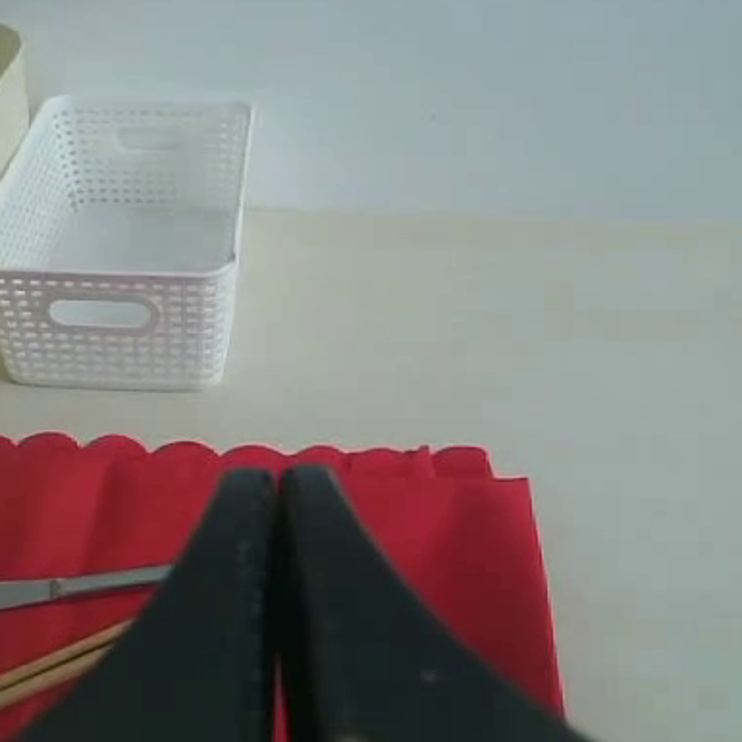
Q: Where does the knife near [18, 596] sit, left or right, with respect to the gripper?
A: Left.
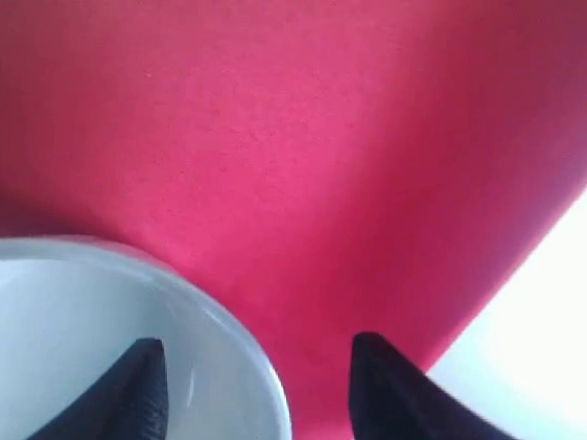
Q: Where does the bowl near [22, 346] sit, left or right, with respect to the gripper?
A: Left.
